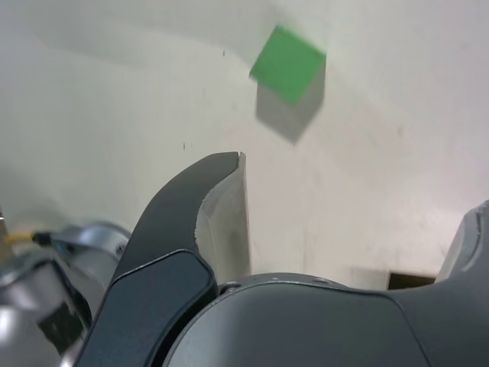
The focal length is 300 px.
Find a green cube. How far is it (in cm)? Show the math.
Location: (287, 64)
Edges: (263, 49), (311, 81)
Span in pixels = sqrt((311 - 263)^2 + (81 - 49)^2) = 58 px
True span ≈ 4.0 cm
Distance from the camera = focal length * true span / span in pixels = 300 * 4.0 / 58 = 20.7 cm
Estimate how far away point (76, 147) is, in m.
0.32
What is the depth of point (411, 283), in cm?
27.8
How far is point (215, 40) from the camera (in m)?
0.25
